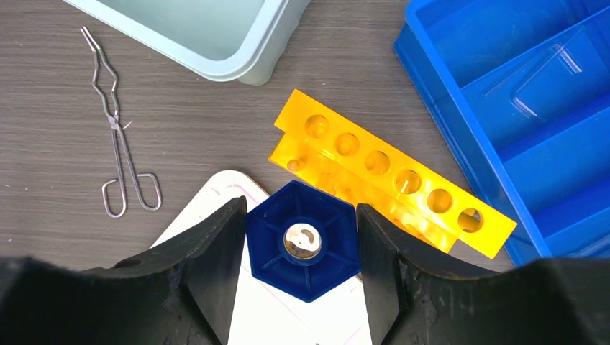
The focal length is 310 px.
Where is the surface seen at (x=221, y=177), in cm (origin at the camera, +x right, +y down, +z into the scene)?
(-10.1, 0.4, 36.9)

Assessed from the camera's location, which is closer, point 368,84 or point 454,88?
point 454,88

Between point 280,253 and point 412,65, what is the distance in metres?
0.29

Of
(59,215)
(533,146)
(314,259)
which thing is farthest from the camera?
(59,215)

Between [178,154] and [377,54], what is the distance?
0.27 meters

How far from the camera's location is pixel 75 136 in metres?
0.40

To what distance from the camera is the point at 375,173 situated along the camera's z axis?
0.28 metres

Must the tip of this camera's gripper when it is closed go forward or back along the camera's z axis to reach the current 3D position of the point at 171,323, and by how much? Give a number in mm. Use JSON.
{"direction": "back", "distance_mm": 83}

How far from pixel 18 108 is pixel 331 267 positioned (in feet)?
1.59

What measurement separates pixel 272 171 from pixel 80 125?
10.13 inches

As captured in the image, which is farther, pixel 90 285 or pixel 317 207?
pixel 317 207

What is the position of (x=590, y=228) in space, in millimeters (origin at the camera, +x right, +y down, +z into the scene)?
(316, 61, 343)

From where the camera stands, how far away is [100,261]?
15.76 inches

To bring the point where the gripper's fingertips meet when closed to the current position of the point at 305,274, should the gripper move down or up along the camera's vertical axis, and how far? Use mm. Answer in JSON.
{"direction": "down", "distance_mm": 29}

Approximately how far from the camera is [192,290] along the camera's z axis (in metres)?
0.08

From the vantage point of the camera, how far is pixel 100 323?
0.05 metres

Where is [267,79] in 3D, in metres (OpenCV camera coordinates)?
(-0.046, -0.109, 0.359)

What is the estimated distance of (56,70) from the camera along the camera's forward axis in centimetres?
39.6

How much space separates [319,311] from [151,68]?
14.35 inches

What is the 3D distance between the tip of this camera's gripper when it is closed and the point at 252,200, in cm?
23.2

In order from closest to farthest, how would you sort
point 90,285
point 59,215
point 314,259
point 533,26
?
point 90,285
point 314,259
point 533,26
point 59,215

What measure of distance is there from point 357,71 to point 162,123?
0.25 m

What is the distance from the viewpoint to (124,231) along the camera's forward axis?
1.299 feet

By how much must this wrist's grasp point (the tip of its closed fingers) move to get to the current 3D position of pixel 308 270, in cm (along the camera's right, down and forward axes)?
(0.4, 2.8, -0.7)

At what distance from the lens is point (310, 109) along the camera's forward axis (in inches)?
11.07

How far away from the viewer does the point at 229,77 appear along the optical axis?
236mm

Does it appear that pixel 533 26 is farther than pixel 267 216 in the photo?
Yes
